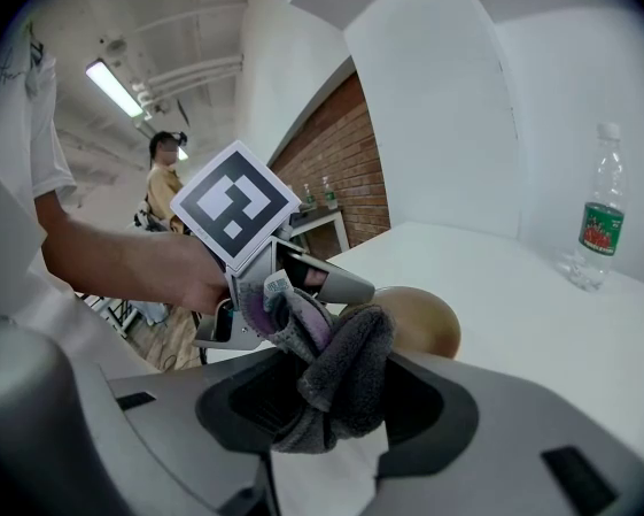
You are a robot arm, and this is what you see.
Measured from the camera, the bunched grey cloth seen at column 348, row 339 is 8.9 cm away.
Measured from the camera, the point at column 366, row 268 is 33.4 cm away.
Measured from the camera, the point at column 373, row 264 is 33.6 cm away.
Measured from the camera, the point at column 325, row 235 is 154.1 cm away.
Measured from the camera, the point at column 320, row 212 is 122.5 cm away.
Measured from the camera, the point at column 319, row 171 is 123.4 cm away.
